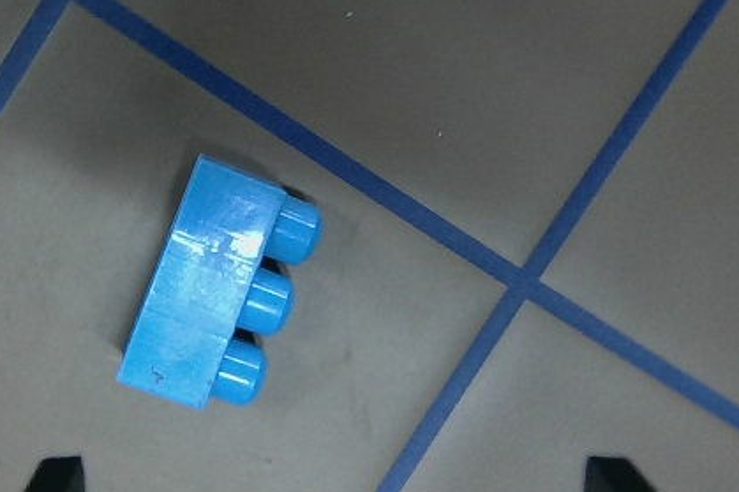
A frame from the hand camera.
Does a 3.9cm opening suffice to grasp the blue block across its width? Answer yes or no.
no
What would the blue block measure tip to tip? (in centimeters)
about 9.4cm
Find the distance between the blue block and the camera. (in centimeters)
about 32.1cm
